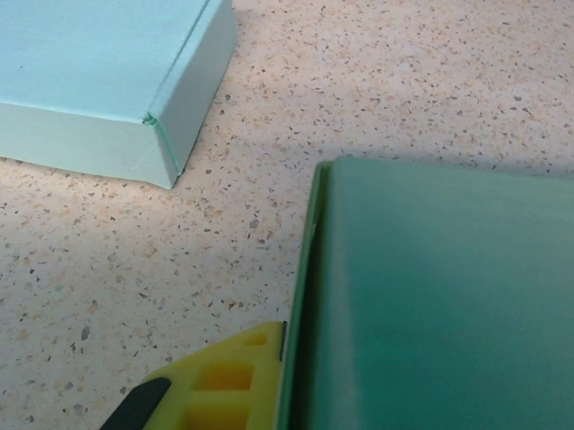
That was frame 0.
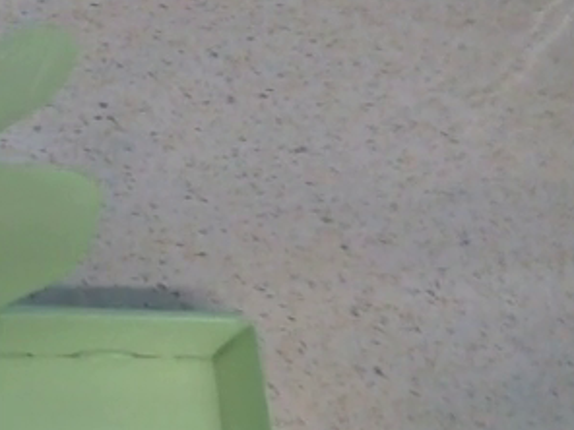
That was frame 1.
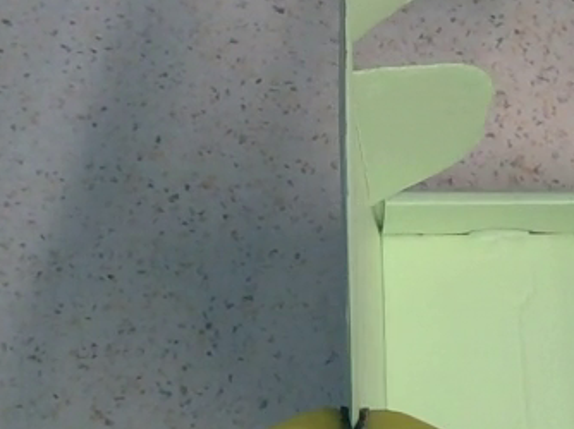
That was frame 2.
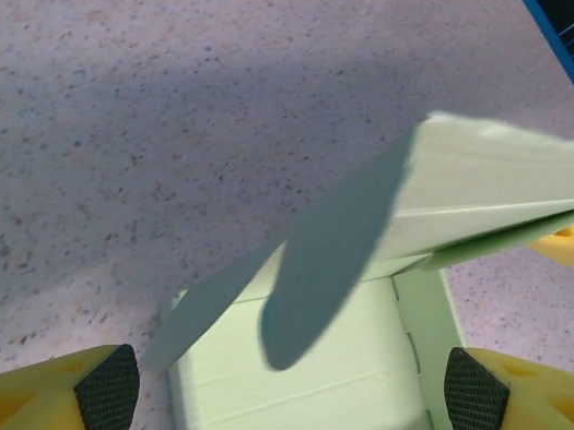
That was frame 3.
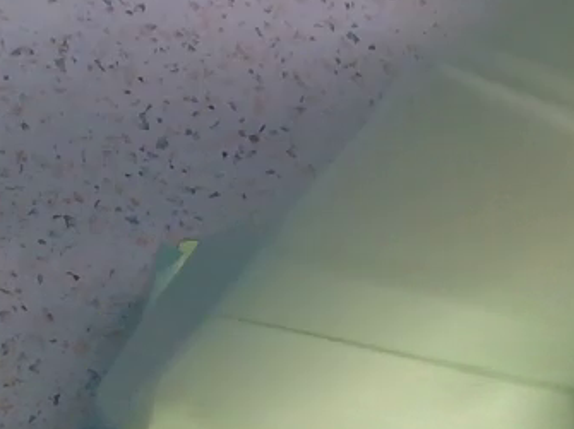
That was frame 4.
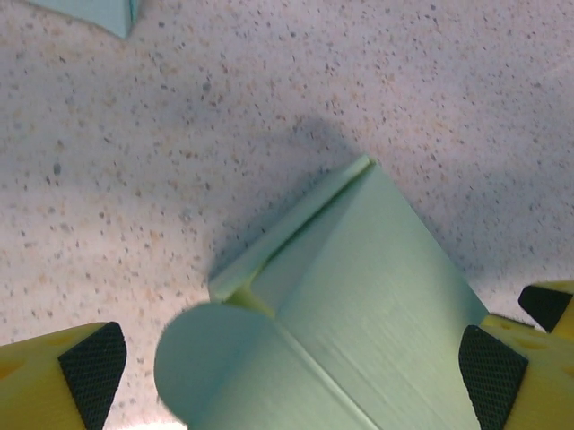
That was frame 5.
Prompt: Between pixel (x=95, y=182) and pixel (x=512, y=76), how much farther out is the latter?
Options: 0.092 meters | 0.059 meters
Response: 0.092 meters

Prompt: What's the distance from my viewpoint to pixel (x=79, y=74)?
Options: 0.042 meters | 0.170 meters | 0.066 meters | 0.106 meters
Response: 0.170 meters

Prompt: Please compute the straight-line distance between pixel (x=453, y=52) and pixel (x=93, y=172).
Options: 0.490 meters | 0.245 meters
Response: 0.245 meters

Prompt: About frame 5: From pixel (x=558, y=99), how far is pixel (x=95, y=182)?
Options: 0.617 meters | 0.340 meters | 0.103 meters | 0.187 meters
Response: 0.340 meters

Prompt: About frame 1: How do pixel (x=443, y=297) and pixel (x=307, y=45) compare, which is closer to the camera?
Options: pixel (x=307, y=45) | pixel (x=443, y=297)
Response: pixel (x=443, y=297)

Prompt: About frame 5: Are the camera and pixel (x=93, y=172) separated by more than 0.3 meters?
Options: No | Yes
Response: No

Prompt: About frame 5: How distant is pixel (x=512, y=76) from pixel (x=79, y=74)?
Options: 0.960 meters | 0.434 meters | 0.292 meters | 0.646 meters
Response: 0.292 meters

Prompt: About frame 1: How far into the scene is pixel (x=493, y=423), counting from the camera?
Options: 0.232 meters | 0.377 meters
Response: 0.377 meters

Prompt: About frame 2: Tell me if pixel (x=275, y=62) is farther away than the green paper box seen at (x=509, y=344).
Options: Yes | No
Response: Yes

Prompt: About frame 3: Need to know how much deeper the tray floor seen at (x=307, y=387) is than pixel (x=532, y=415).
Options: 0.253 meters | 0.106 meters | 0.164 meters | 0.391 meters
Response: 0.164 meters

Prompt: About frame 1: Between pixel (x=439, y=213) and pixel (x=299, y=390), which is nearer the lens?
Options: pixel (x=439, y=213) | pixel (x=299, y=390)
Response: pixel (x=299, y=390)

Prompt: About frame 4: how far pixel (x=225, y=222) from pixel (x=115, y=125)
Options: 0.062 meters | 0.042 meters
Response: 0.042 meters

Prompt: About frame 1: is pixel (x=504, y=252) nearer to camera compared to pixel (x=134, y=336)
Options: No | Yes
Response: No

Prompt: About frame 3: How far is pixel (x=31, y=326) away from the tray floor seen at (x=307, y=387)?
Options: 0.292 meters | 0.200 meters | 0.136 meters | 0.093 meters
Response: 0.136 meters

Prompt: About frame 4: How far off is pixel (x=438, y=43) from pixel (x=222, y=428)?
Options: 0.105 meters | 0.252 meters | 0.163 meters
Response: 0.163 meters

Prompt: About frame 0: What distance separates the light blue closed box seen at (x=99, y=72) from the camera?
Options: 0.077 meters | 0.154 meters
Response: 0.154 meters

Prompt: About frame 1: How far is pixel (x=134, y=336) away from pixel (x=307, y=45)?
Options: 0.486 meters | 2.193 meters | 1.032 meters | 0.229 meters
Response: 0.229 meters

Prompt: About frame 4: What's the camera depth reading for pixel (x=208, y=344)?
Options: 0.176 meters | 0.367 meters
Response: 0.176 meters

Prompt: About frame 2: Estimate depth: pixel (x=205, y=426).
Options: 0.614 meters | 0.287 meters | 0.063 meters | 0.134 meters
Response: 0.287 meters

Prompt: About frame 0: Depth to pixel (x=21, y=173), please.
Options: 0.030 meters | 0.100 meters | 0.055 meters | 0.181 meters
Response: 0.181 meters

